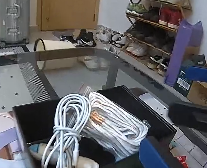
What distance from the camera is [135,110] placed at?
272 millimetres

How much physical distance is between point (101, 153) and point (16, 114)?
0.433ft

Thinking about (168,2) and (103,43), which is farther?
(103,43)

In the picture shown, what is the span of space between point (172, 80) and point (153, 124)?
52.88 inches

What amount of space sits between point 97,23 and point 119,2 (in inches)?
23.23

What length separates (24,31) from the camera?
1725 millimetres

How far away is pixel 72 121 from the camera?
209 mm

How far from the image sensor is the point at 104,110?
9.38 inches

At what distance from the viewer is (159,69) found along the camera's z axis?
5.435ft

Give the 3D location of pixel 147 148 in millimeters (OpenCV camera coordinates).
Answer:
(28, 39, 105)

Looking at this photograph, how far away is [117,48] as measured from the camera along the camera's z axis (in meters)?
2.08

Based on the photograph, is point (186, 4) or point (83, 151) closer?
point (83, 151)

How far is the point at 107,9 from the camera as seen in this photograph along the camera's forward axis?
2.48m

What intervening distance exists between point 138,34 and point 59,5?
119.8 cm

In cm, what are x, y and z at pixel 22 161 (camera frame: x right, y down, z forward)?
(-10.4, 10.6, 21.2)

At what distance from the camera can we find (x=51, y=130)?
249 millimetres

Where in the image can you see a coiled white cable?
(67, 134)

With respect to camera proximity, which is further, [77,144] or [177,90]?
[177,90]
